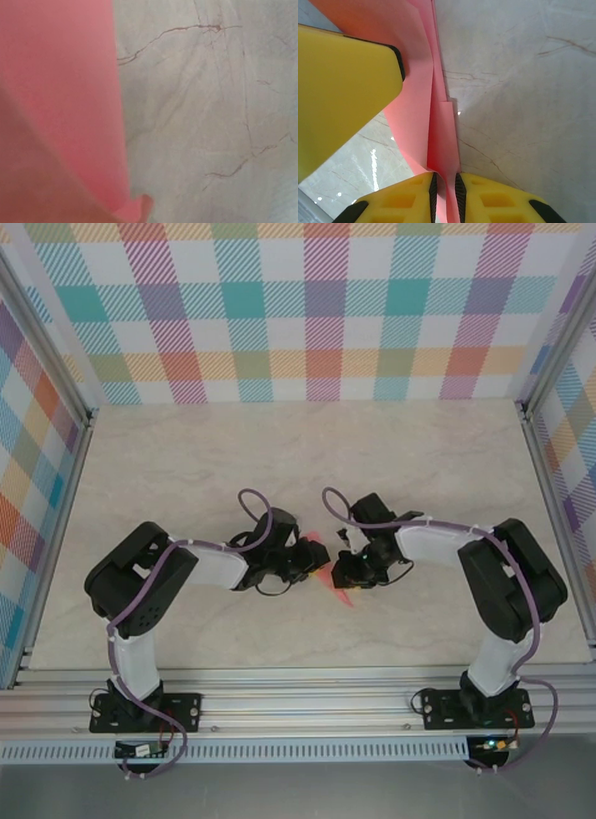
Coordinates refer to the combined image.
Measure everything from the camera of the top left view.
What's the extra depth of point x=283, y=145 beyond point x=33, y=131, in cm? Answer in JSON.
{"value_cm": 11.0}
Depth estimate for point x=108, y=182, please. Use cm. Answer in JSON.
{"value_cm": 9.3}
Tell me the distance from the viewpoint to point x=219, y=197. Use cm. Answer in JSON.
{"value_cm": 14.1}
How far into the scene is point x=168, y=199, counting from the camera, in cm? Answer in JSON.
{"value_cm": 11.6}
